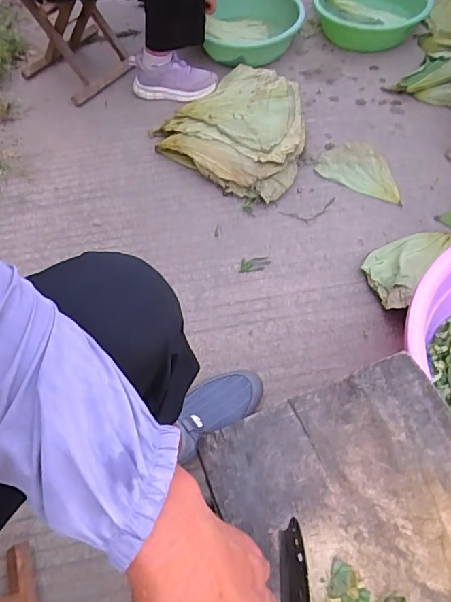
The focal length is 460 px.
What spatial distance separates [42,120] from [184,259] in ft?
2.297

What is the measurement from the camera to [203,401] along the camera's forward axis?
31.16 inches

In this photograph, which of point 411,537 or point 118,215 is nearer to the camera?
point 411,537

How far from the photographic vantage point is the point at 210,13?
54.61 inches

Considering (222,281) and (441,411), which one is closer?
(441,411)

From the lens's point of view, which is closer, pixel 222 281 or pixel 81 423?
pixel 81 423

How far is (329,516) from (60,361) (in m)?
0.354

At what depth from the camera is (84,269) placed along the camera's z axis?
39.7 cm

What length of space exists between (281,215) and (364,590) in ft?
2.538

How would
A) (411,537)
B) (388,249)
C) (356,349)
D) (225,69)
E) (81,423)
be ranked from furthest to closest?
(225,69) > (388,249) > (356,349) > (411,537) > (81,423)

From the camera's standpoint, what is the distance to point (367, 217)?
106.1 cm

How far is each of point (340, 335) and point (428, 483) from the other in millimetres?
418

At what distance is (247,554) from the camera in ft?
1.077

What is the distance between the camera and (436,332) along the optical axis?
0.849 m

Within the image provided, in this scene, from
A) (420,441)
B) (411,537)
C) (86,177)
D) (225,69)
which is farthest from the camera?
(225,69)

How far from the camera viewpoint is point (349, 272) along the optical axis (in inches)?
38.63

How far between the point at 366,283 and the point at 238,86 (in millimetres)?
657

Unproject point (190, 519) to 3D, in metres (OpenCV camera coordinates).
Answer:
(-0.021, 0.132, 0.289)

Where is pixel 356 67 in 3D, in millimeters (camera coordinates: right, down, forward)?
(385, -690, 1335)

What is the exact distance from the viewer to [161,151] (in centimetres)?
119.4

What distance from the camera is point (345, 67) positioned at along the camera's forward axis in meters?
1.343

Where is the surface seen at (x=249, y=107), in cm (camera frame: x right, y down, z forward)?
(6.2, -49.5, 115.7)

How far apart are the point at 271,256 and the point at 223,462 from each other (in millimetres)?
572
